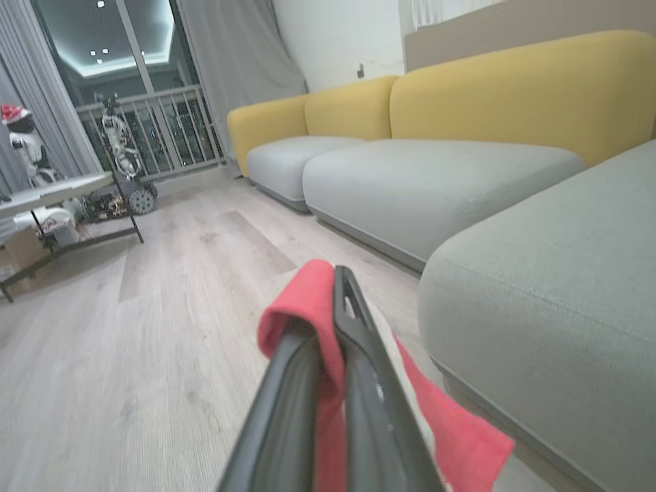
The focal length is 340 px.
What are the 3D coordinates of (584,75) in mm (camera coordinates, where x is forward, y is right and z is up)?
(968, 798, 532)

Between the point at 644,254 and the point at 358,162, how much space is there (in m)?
1.05

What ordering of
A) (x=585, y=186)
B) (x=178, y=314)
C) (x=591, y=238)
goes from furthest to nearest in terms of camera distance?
1. (x=178, y=314)
2. (x=585, y=186)
3. (x=591, y=238)

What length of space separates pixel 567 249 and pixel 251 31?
3.73 m

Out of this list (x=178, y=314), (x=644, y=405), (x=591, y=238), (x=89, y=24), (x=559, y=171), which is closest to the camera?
(x=644, y=405)

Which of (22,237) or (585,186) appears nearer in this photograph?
(585,186)

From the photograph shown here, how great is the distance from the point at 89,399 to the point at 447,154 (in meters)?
1.34

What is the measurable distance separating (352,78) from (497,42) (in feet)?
4.61

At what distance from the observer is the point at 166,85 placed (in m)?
3.50

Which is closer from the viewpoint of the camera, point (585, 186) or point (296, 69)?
point (585, 186)

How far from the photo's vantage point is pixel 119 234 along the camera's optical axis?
83.95 inches

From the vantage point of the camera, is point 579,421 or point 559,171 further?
point 559,171

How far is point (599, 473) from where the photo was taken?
0.41 m

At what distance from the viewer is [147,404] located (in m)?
0.88

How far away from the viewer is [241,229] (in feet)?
6.63

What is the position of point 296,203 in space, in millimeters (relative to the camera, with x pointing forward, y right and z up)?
(2005, -190, 255)

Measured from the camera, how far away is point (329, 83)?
9.942 ft

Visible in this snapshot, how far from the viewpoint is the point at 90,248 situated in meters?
2.29

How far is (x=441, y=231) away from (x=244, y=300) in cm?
75.3

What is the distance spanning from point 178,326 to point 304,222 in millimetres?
925

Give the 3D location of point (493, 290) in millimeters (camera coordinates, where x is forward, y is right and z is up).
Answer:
(508, 254, -68)

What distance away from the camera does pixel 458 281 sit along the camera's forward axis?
56.6cm

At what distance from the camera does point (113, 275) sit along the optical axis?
1.76 meters
